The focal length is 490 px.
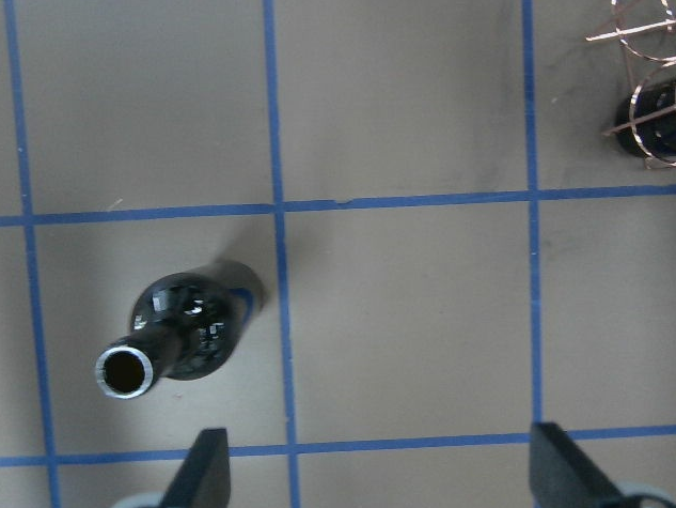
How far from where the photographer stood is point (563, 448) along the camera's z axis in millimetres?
127

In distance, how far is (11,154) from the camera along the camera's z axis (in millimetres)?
470

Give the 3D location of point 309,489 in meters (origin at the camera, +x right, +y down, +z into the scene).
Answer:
(-0.029, 0.236, 0.496)

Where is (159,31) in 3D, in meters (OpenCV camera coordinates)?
(-0.167, -0.208, 0.461)

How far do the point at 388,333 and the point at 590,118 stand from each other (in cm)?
28.2

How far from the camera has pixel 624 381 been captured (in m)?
0.487

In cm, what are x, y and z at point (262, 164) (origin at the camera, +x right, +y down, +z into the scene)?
(-7.2, -8.6, 47.1)

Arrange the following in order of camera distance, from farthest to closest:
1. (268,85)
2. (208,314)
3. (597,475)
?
(268,85) → (208,314) → (597,475)

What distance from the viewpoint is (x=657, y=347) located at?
0.484 metres

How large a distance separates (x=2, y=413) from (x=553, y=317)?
55.3 centimetres

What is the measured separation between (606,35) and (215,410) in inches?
20.50

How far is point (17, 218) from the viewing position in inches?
18.69

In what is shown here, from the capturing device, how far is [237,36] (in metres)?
0.462

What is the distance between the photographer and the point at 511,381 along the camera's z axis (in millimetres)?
487

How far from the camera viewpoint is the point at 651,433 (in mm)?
491

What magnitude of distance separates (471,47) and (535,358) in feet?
1.005

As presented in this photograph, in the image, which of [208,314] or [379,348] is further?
[379,348]

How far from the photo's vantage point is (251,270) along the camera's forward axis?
1.559 feet

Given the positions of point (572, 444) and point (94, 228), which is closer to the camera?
point (572, 444)

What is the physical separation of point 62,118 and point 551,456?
49.8cm

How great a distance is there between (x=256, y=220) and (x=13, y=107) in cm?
25.3

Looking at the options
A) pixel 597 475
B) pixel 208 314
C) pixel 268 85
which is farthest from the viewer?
pixel 268 85

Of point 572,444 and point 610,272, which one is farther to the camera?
point 610,272
